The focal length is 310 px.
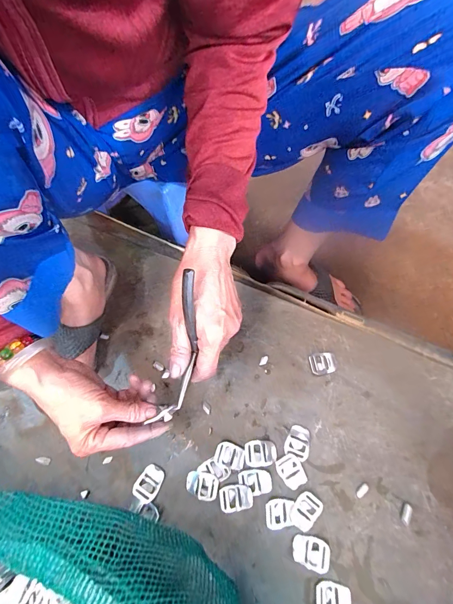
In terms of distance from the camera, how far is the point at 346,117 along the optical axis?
32.0cm

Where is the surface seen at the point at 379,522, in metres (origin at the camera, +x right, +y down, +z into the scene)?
(0.179, 0.258, 0.360)

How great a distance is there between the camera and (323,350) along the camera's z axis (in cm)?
43.2

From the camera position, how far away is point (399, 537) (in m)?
0.354

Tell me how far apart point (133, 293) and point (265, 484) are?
0.328 metres

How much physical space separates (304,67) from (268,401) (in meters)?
0.382

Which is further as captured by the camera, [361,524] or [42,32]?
[361,524]

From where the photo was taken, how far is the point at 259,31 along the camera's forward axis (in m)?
0.243

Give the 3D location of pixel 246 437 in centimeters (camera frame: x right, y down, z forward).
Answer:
(2.6, 17.4, 39.7)

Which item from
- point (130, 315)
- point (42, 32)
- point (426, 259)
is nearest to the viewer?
point (42, 32)

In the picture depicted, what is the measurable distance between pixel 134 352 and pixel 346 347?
0.305 meters

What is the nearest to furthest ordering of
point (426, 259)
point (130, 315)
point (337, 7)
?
point (337, 7)
point (130, 315)
point (426, 259)

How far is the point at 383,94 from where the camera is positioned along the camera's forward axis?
0.945 feet

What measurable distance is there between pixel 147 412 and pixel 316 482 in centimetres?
22.8

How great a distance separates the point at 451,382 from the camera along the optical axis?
414 millimetres

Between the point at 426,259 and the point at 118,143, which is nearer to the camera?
the point at 118,143

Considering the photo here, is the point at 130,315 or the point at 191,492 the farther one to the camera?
the point at 130,315

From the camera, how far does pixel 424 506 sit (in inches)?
14.32

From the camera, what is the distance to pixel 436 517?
1.177ft

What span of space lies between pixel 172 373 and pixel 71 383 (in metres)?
0.093

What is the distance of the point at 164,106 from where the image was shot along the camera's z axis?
1.196ft

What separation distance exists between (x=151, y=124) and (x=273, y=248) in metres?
0.278

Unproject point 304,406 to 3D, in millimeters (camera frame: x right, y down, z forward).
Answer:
(104, 138, 408)
